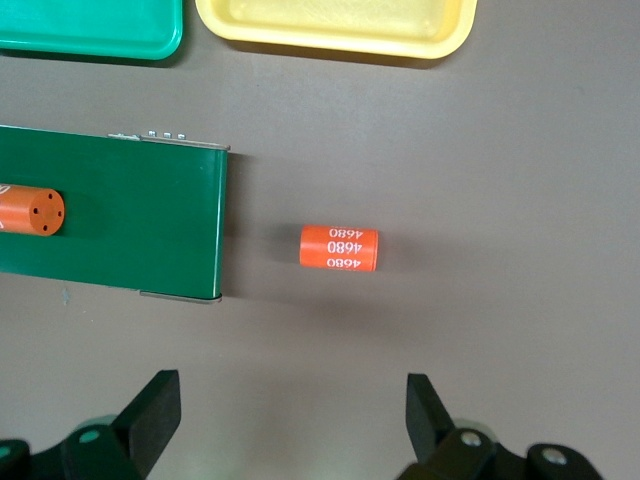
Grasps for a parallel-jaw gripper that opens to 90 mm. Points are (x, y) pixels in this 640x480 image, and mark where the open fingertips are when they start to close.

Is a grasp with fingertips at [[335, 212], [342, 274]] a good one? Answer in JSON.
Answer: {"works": true}

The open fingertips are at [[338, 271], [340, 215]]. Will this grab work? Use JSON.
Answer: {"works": true}

